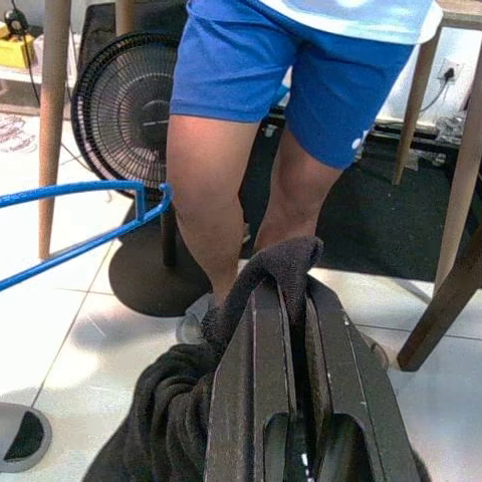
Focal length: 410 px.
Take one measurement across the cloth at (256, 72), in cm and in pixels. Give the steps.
Physical size ≈ 29.1 cm
Endpoints: (179, 49), (379, 109)
Apparent size = √((379 − 179)² + (109 − 49)²) = 209 px
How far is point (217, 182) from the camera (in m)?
0.56
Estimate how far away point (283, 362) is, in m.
0.07
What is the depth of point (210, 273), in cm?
75.6
